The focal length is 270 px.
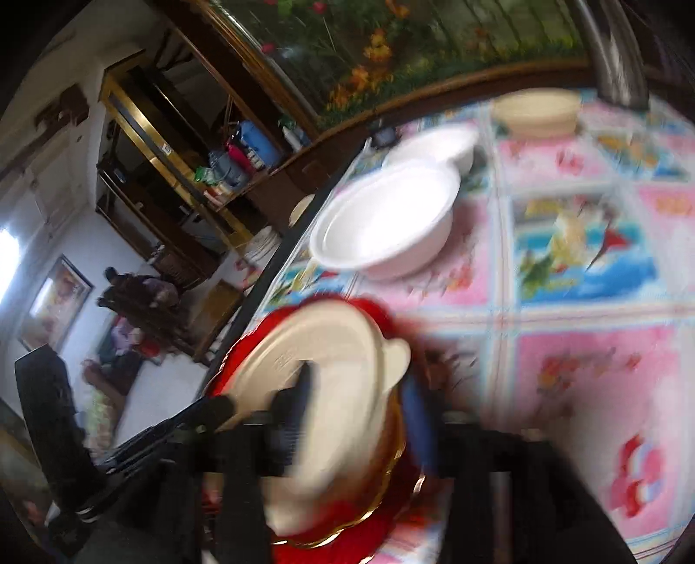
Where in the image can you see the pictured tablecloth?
[587, 243]

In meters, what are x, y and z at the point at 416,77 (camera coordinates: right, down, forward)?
(0.288, -1.033, 0.900)

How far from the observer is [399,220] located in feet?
0.89

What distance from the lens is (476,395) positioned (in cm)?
13.8

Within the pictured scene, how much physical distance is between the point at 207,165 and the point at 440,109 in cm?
186.9

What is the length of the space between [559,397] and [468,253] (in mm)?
138

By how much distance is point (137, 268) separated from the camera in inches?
133.60

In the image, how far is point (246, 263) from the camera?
2354mm

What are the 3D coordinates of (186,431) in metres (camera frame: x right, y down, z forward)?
(-0.059, 0.047, 0.071)

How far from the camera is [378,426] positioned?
0.10 m

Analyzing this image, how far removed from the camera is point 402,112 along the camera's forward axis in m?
1.02

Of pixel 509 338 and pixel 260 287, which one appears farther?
pixel 260 287

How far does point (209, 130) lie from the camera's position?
165.8cm

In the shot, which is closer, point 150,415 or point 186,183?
point 186,183

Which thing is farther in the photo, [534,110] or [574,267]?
[534,110]

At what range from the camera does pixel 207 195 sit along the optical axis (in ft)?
5.61

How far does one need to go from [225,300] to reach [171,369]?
203.8 cm

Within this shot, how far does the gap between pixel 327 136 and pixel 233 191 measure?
2.755ft
